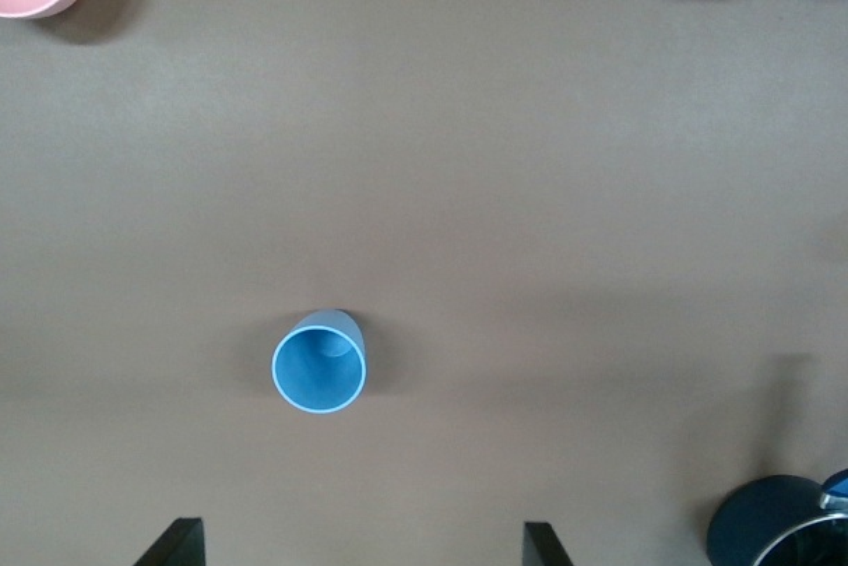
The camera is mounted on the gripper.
How far sideways must you move the gripper to be aligned with the blue cup at 319,366, in cm?
Answer:
Looks like 6.9 cm left.
Going 20 cm along the direction the fingers point: short of the blue cup at 319,366 still? True or false?
Answer:
true
